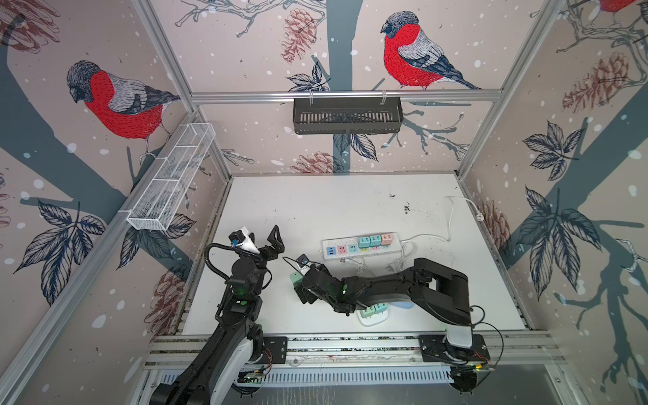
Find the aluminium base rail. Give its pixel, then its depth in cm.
(325, 348), 76.5 cm
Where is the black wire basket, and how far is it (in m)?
(312, 116), 0.956 m
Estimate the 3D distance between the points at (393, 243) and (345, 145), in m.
0.50
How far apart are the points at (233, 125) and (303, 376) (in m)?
0.97
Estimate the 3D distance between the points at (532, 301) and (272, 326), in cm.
88.3
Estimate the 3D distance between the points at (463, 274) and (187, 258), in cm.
95.3
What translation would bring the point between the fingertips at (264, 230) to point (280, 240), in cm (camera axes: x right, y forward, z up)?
6.3, -4.4, -2.6
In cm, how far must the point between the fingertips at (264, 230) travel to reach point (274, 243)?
10.0
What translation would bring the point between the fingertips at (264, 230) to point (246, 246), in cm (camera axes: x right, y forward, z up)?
-2.5, -10.0, -3.2
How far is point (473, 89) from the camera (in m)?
0.94
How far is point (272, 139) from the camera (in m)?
1.13
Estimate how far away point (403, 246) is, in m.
0.97
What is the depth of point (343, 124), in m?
1.06
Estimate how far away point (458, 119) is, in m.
1.05
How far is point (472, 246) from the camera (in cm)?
98.6
